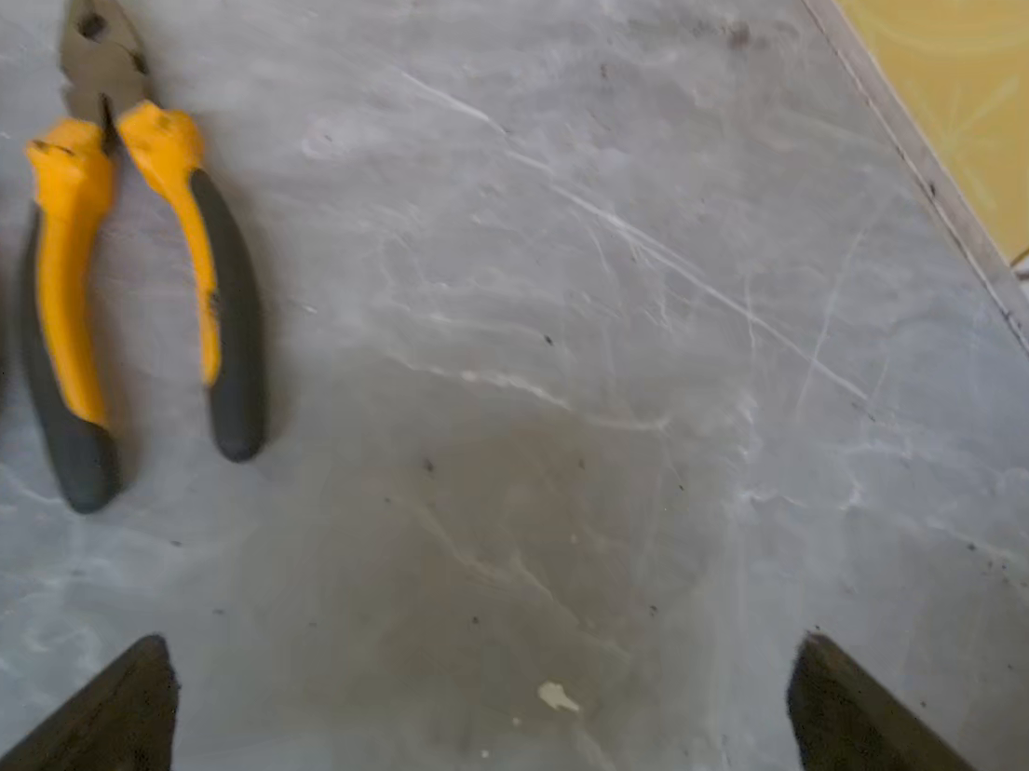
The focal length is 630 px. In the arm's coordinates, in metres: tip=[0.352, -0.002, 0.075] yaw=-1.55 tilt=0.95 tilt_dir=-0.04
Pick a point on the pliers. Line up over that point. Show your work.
Pliers: pixel (102, 66)
Going straight down, the gripper lands at: (447, 672)
Error right in the image: about -0.116 m
Error up in the image: about 0.157 m
Image right, in the arm's axes = (cos(yaw), sin(yaw)) = (cos(-1.55), sin(-1.55)) = (0.021, -1.000)
Image up, in the arm's axes = (-sin(yaw), cos(yaw)) = (1.000, 0.021)
Move = error right * image right + error up * image up = -0.116 * (0.021, -1.000) + 0.157 * (1.000, 0.021) = (0.155, 0.119) m
Target = tip + move = (0.352, -0.002) + (0.155, 0.119) = (0.507, 0.117) m
Length of the move = sqrt(0.155^2 + 0.119^2) = 0.195 m
Lined up already (within 0.02 m)? 0.195 >= 0.02, so no
